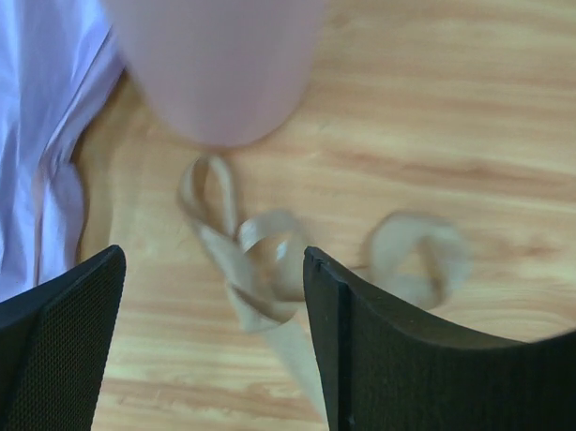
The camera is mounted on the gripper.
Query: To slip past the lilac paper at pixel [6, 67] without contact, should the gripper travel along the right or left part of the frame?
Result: right
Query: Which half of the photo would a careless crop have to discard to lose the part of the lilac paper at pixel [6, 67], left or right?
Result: left
